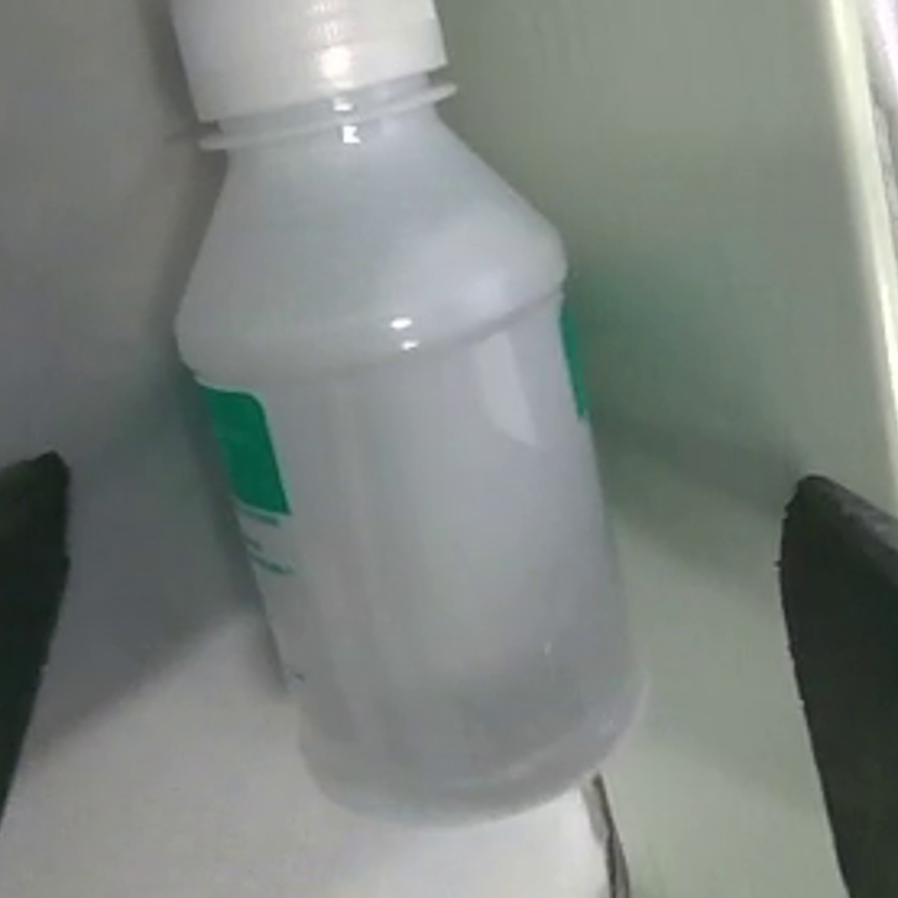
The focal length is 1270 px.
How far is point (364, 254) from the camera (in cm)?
13.3
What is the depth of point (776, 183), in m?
0.134
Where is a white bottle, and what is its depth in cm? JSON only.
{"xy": [377, 351], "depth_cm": 13.3}
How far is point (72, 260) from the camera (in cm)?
15.7
